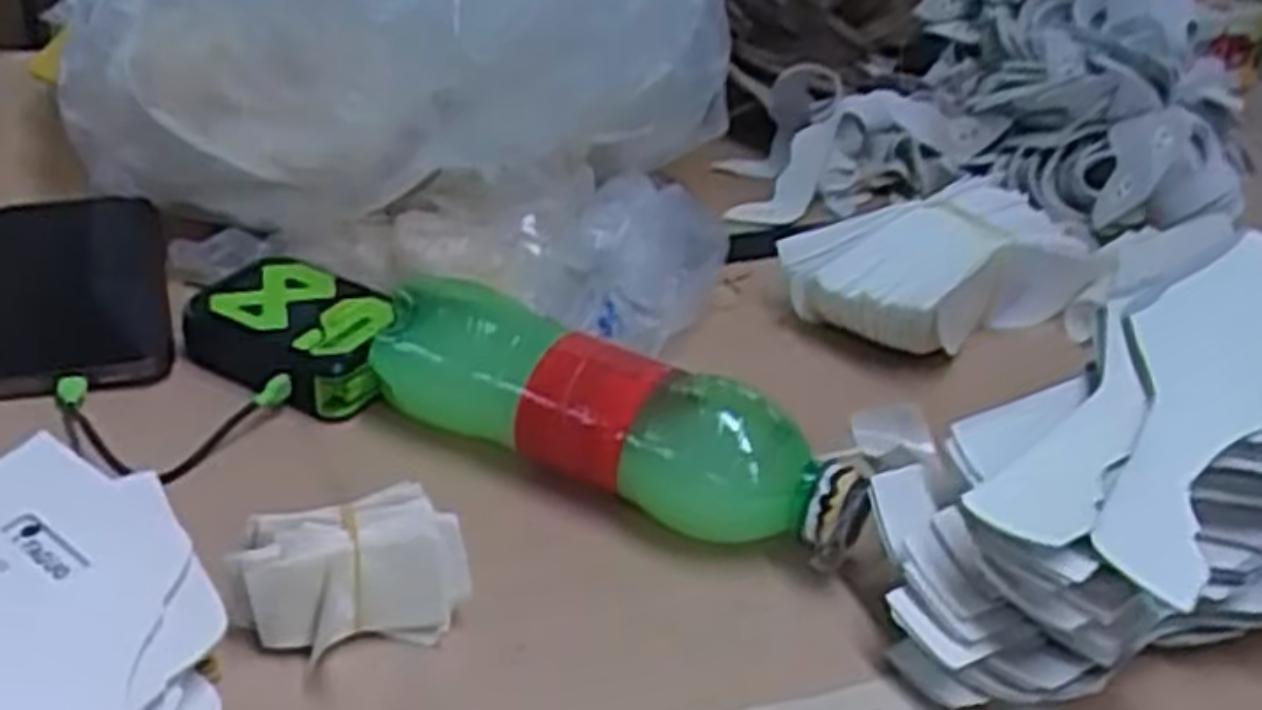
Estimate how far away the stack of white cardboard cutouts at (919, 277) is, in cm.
62.8
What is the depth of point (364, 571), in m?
0.395
